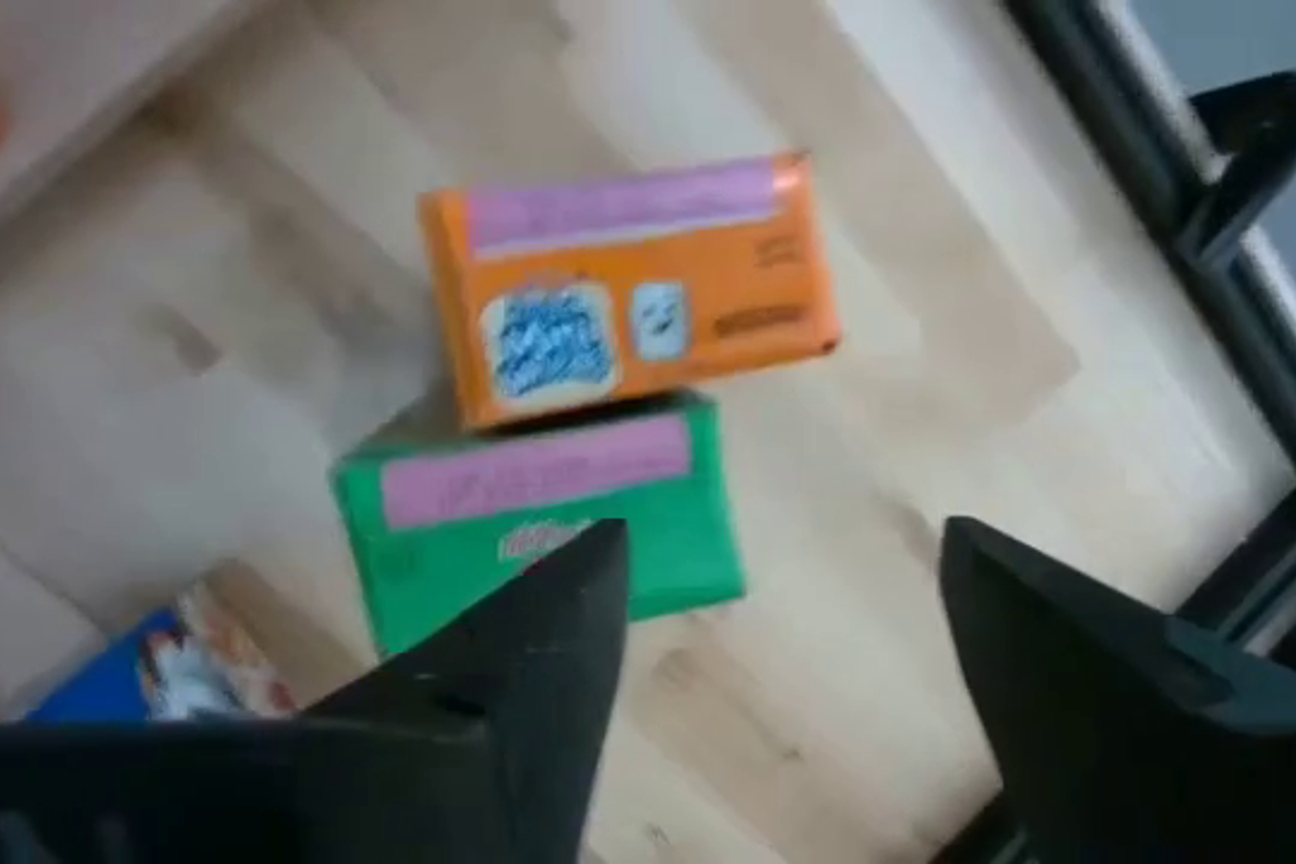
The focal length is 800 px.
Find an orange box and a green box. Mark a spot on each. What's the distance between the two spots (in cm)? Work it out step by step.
Orange box: at (630, 286), depth ≈ 14.4 cm
Green box: at (454, 507), depth ≈ 14.5 cm
Difference across the image ≈ 5.1 cm
Depth difference = 14.5 − 14.4 = 0.1 cm
Distance = √(difference across the image² + depth difference²) = √(5.1² + 0.1²) = 5.1 cm
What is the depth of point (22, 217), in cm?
22.4
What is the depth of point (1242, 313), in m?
0.301
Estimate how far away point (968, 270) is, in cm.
29.2
